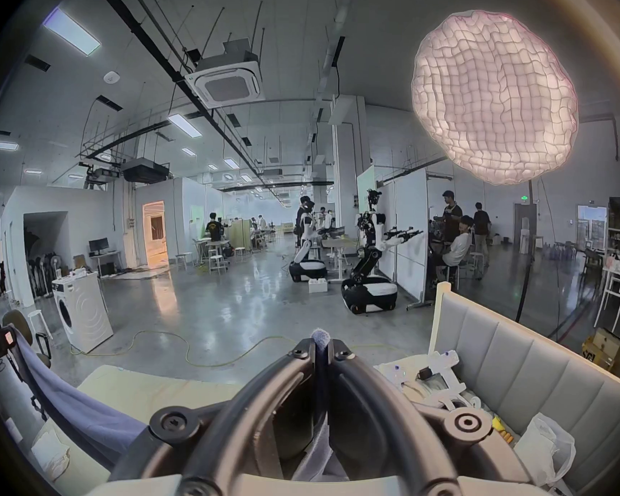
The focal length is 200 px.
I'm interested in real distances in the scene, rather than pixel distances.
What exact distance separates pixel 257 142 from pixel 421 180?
707.7 cm

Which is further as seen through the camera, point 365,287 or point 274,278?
point 274,278

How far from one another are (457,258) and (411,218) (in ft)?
3.263

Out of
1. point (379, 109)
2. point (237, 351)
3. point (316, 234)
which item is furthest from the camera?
point (379, 109)

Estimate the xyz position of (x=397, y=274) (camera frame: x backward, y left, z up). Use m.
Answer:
(-3.160, -1.455, -0.436)

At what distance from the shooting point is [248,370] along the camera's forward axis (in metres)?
1.434

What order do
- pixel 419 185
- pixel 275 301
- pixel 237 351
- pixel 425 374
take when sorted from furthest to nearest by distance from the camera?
1. pixel 275 301
2. pixel 419 185
3. pixel 237 351
4. pixel 425 374

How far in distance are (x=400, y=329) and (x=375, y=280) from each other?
798mm

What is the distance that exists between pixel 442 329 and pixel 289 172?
7.736m

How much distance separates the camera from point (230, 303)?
9.693ft

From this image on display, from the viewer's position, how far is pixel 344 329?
2057 mm

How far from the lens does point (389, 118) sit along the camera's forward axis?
19.319 feet

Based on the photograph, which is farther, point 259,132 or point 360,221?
point 259,132

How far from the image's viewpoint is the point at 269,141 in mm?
7289

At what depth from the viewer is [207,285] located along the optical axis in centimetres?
389.1

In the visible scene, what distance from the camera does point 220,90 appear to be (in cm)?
224.4

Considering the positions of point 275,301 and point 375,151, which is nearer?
point 275,301

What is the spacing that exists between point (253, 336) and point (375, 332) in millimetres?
1291

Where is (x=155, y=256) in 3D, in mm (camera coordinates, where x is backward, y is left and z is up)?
(-5846, 5455, -257)

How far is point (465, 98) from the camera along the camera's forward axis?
552 mm

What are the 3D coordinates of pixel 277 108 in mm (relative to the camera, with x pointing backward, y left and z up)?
(-5611, 1120, 4540)

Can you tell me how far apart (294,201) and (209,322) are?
549.4cm

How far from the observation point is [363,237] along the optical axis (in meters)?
2.633
